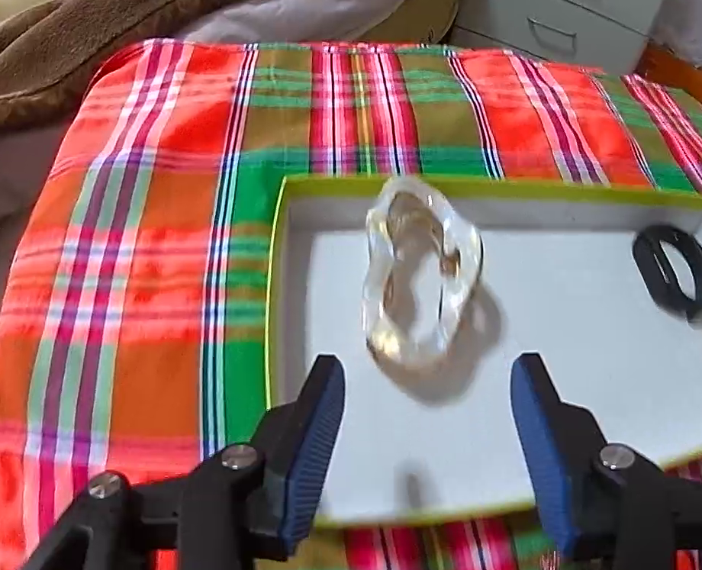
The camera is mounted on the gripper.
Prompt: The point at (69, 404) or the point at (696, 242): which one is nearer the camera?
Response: The point at (69, 404).

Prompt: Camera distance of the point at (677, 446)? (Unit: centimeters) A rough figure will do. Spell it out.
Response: Eighteen centimetres.

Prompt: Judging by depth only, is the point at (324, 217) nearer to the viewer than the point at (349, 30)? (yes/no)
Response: Yes.

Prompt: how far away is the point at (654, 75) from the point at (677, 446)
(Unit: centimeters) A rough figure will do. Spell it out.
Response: One hundred ten centimetres.

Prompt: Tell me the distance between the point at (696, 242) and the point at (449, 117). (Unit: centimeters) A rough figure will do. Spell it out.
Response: Eighteen centimetres.

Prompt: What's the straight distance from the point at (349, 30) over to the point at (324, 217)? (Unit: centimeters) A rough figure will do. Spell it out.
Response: Forty-four centimetres.

